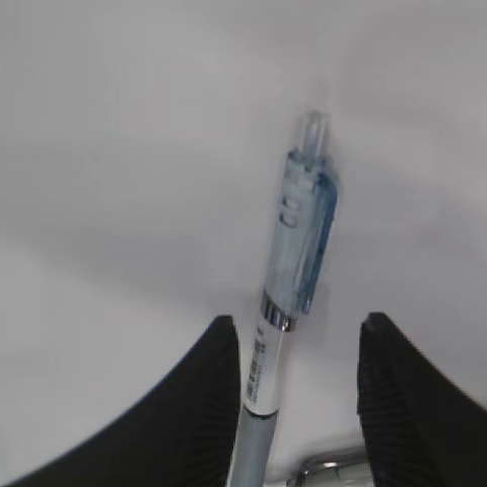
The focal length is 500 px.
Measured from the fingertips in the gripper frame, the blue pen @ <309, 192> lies 0.4 cm to the right, 2.5 cm up and 2.8 cm forward.
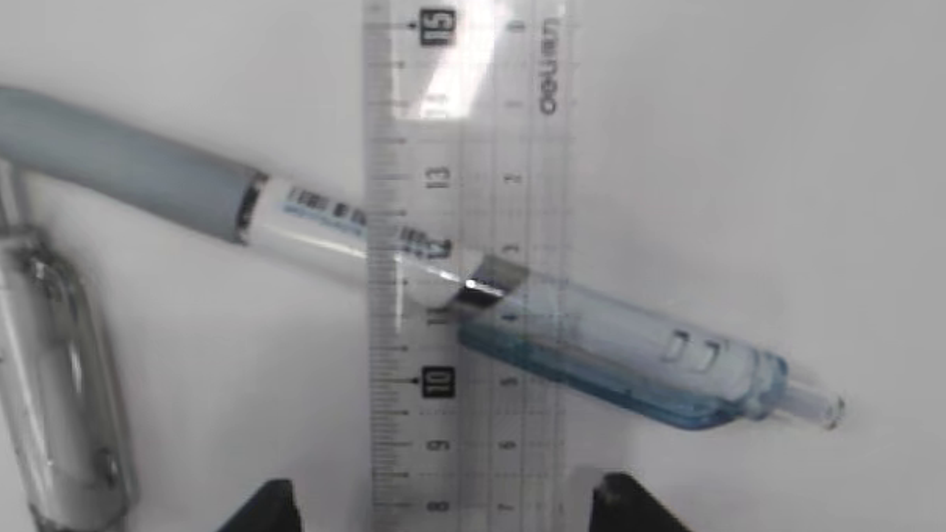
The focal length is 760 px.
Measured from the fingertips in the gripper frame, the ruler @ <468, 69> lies 0.4 cm to the right, 6.3 cm up and 1.7 cm forward.
